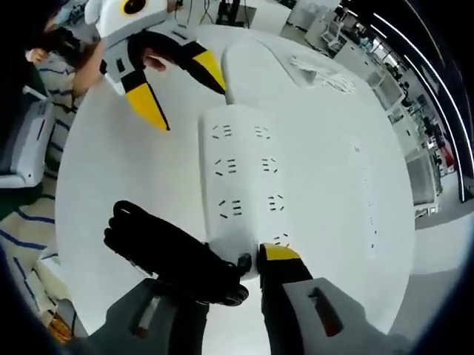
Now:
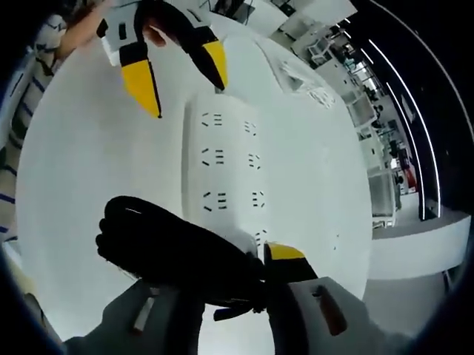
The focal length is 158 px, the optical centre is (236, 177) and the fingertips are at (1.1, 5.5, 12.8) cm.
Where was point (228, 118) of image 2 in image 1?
[237, 127]
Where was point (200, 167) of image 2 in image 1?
[214, 178]
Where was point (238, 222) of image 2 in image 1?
[254, 227]
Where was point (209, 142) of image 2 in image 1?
[221, 153]
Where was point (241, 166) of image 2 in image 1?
[255, 172]
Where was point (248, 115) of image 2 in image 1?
[259, 119]
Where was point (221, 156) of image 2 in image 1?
[233, 165]
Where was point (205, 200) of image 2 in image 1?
[221, 208]
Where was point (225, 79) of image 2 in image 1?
[224, 84]
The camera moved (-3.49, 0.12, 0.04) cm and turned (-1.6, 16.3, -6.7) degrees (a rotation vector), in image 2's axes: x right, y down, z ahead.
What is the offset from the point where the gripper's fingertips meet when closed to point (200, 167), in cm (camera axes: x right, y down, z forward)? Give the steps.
Match in image 1: (214, 178)
Lens distortion: small
With the camera's turn undone = (214, 178) rotated by (1.6, -16.3, 6.7) degrees = (165, 168)
Parallax in x = 165 - 200 = -35 px
Pixels from centre = 165 - 236 = -71 px
Depth = (focal length · move right - pixels from centre · move ahead) / parallax = (158 · (-3.49) - (-71) · 0.04) / (-35) = (-551.42 - (-2.84)) / (-35) = -548.58 / (-35) = 15.7 cm
Right of the camera ≈ -3.7 cm
Down from the camera ≈ -1.1 cm
From the fingertips = (right, down, depth) - fingertips = (-3.7, -1.1, 15.7) - (1.1, 5.5, 12.8) = (-4.8, -6.6, 2.9) cm
If I closed now, would that point be between the fingertips? no
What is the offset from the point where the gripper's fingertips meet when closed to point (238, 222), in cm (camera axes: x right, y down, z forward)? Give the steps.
Match in image 1: (254, 227)
Lens distortion: small
With the camera's turn undone = (254, 227) rotated by (1.6, -16.3, 6.7) degrees = (203, 222)
Parallax in x = 203 - 238 = -35 px
Pixels from centre = 203 - 236 = -33 px
Depth = (focal length · move right - pixels from centre · move ahead) / parallax = (158 · (-3.49) - (-33) · 0.04) / (-35) = (-551.42 - (-1.32)) / (-35) = -550.1 / (-35) = 15.7 cm
Right of the camera = (x - centre x) · depth / focal length = (238 - 236) · 15.7 / 158 = 0.2 cm
Down from the camera = (y - centre y) · depth / focal length = (222 - 177) · 15.7 / 158 = 4.5 cm
From the fingertips = (right, down, depth) - fingertips = (0.2, 4.5, 15.7) - (1.1, 5.5, 12.8) = (-0.9, -1.0, 2.9) cm
If I closed now, would that point be between the fingertips? no
